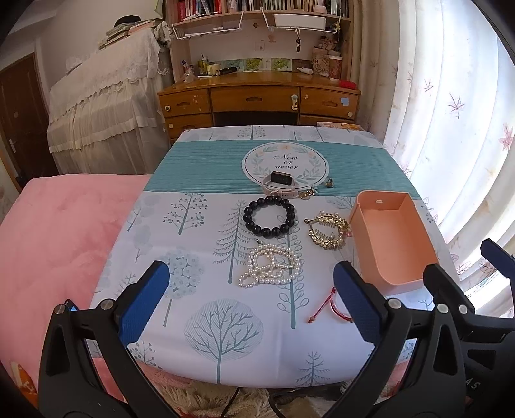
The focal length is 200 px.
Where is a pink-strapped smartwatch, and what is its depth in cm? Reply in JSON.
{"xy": [277, 177], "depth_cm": 39.4}
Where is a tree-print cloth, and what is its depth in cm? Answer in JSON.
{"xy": [210, 330], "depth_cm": 21.0}
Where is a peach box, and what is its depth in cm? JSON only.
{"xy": [394, 247], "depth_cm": 27.0}
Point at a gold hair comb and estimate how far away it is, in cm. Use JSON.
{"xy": [328, 219], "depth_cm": 32.3}
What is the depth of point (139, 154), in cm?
116.8
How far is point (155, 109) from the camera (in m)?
1.088
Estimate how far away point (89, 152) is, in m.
1.144
